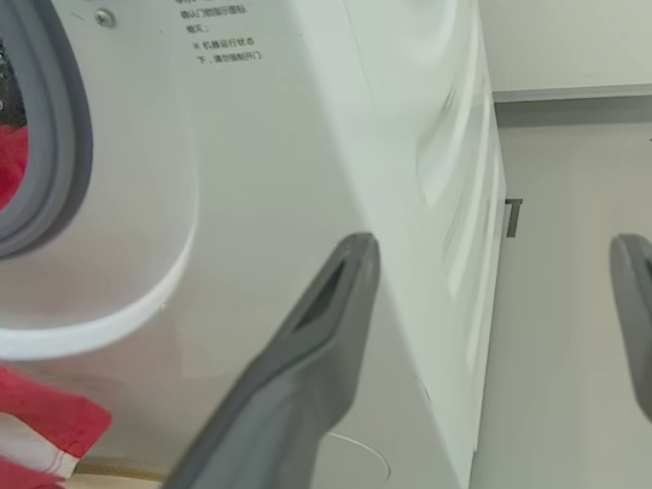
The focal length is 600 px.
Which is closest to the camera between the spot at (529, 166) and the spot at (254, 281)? The spot at (254, 281)
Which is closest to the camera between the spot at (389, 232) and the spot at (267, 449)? The spot at (267, 449)
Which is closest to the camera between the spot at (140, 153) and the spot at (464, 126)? The spot at (140, 153)
